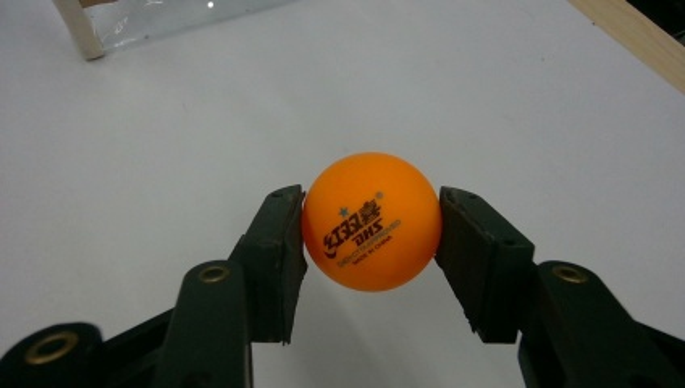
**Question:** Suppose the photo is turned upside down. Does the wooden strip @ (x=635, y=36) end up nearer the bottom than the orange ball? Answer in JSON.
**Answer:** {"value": "yes"}

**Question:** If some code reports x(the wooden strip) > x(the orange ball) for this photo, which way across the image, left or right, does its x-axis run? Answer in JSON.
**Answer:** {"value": "right"}

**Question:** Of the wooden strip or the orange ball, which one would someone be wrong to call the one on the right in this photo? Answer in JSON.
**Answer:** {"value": "the orange ball"}

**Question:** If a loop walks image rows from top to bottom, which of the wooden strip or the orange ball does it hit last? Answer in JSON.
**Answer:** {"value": "the orange ball"}

